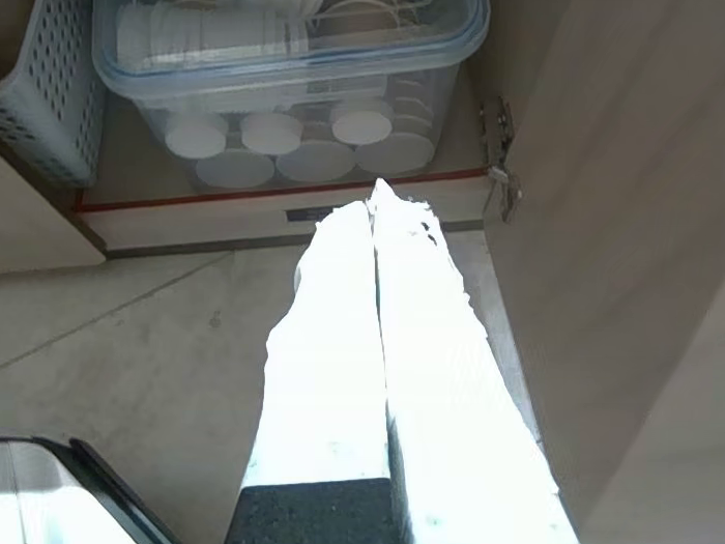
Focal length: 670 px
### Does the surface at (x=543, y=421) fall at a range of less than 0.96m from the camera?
Yes.

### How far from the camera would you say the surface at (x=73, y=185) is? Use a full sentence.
The camera is separated from the surface at (x=73, y=185) by 0.691m.

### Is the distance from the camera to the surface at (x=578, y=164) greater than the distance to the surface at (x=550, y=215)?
No.

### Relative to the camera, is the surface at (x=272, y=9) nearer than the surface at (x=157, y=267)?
Yes.

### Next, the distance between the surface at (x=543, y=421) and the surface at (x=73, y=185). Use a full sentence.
The actual distance between the surface at (x=543, y=421) and the surface at (x=73, y=185) is close to 0.529m.

